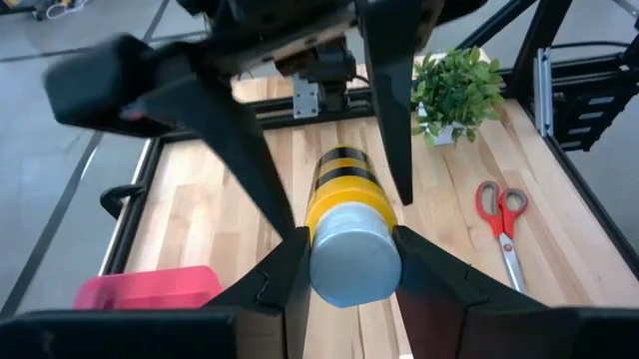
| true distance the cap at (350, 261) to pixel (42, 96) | 327 centimetres. |
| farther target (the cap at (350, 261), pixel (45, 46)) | Pixel (45, 46). |
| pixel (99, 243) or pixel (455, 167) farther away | Pixel (99, 243). |
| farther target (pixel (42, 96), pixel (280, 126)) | Pixel (42, 96). |
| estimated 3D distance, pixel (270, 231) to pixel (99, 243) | 149 centimetres. |
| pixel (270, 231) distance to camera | 52 centimetres. |
